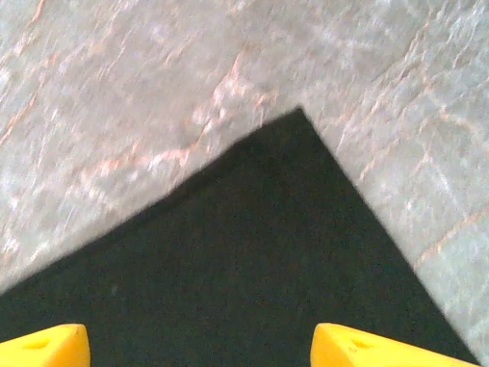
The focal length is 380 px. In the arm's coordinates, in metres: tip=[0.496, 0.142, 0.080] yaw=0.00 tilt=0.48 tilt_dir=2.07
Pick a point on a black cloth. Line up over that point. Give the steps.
Black cloth: pixel (201, 299)
Spot straight below the gripper: (234, 284)
Error right in the picture ~ -0.013 m
Error up in the picture ~ -0.006 m
Picture right, in the arm's axes = (cos(yaw), sin(yaw)) = (cos(0.00), sin(0.00)) = (1.000, 0.000)
Picture up, in the arm's axes = (-sin(yaw), cos(yaw)) = (0.000, 1.000)
Move = error right * picture right + error up * picture up = -0.013 * (1.000, 0.000) + (-0.006) * (0.000, 1.000) = (-0.013, -0.006) m
Goal = tip + move = (0.496, 0.142) + (-0.013, -0.006) = (0.483, 0.136) m
Length of the move = sqrt((-0.013)**2 + (-0.006)**2) = 0.014 m
Lined up already (within 0.02 m)? 0.014 < 0.02, so yes
